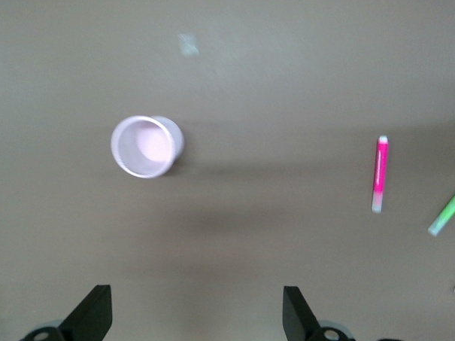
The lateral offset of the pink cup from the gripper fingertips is 11.2 cm left.
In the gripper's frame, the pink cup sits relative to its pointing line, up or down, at 9.3 cm up.
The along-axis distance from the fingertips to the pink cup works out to 35.1 cm.
